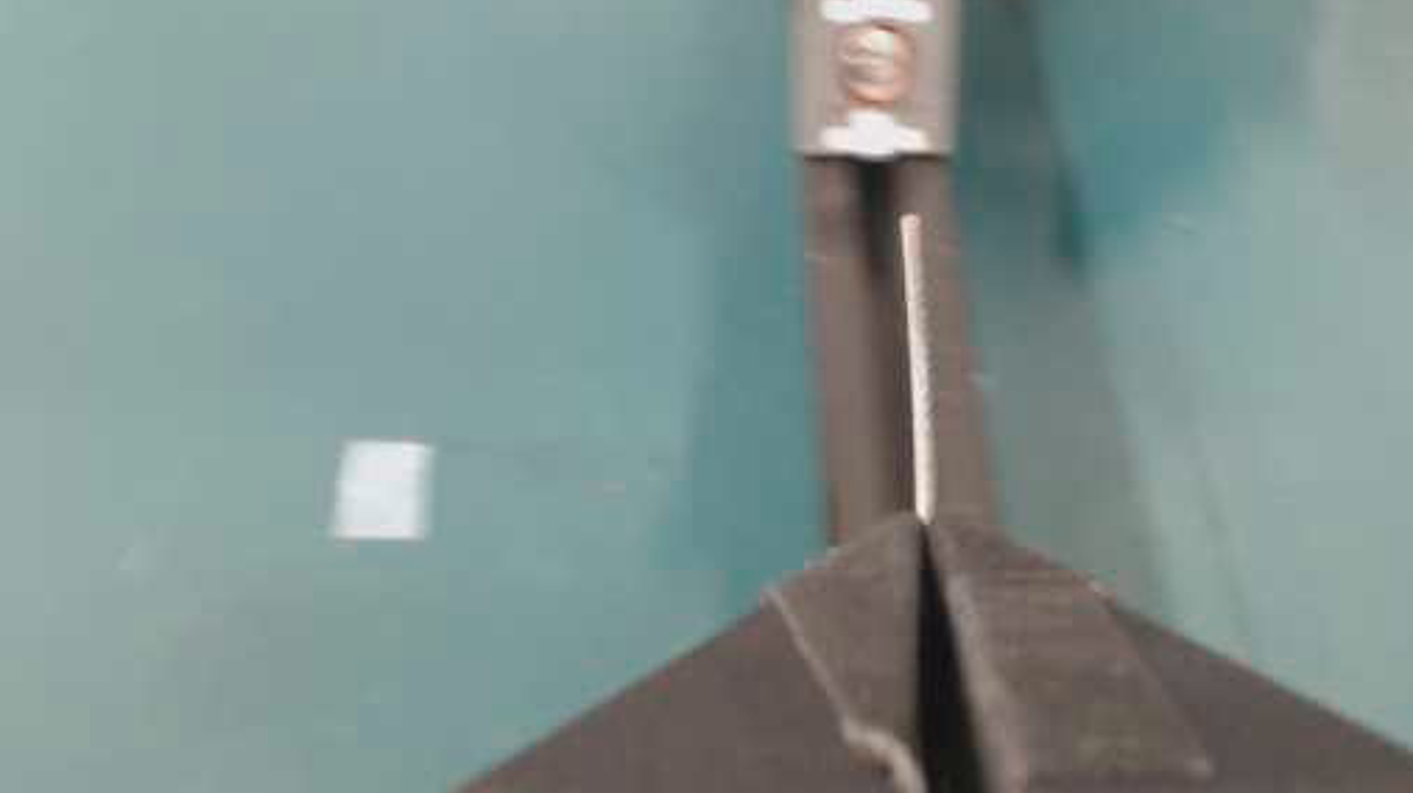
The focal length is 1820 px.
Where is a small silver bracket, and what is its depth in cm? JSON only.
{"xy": [878, 26], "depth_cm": 23.0}
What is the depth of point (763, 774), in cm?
8.6
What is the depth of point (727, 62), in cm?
31.6
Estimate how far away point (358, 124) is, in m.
0.300
